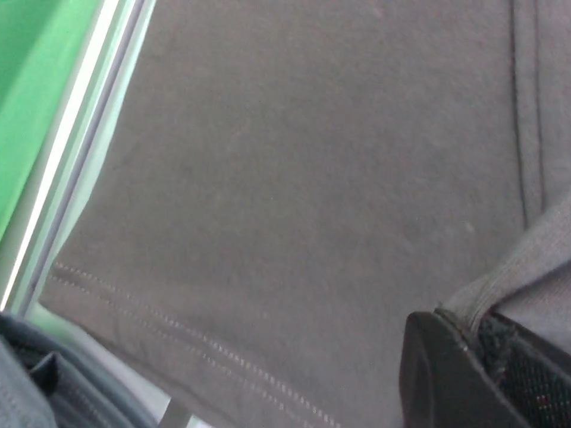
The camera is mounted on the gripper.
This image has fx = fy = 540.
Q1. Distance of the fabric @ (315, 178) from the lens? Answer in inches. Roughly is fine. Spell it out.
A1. eight inches

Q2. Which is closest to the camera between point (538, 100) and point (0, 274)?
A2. point (538, 100)

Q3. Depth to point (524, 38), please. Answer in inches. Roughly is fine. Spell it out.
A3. seven inches

